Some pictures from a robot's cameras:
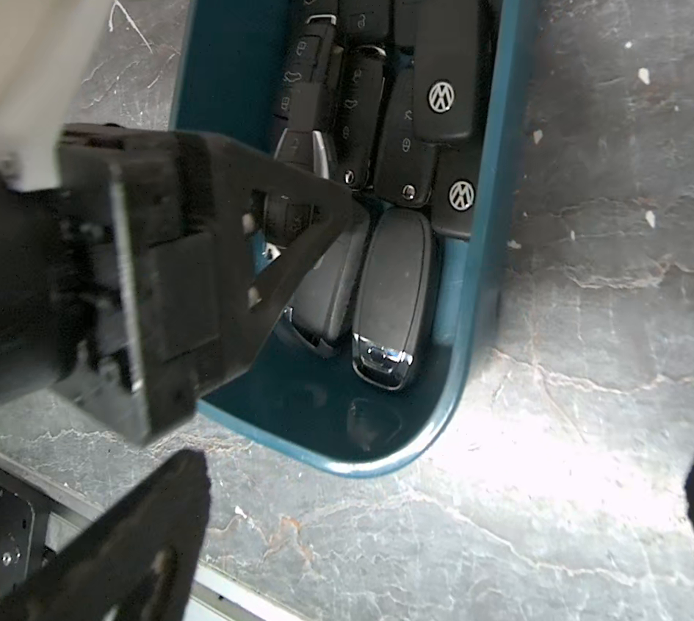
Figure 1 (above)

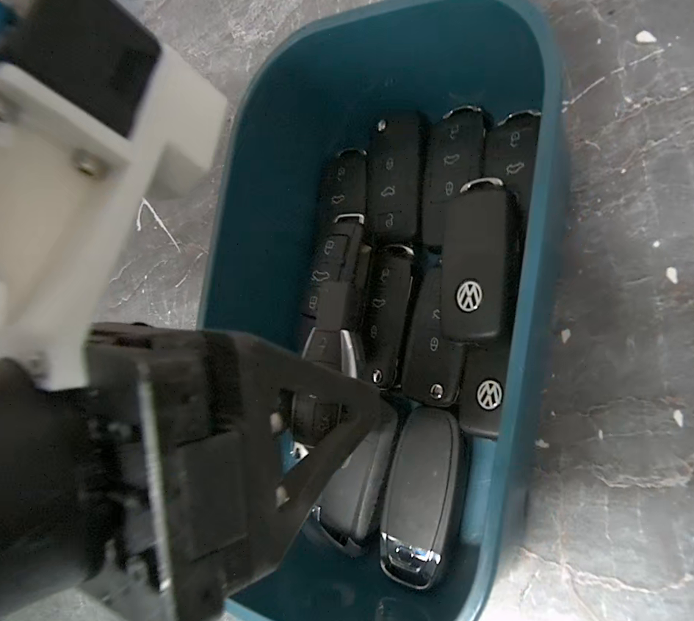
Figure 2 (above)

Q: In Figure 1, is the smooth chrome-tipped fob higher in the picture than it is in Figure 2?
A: Yes
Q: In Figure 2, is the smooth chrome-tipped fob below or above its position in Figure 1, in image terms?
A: Below
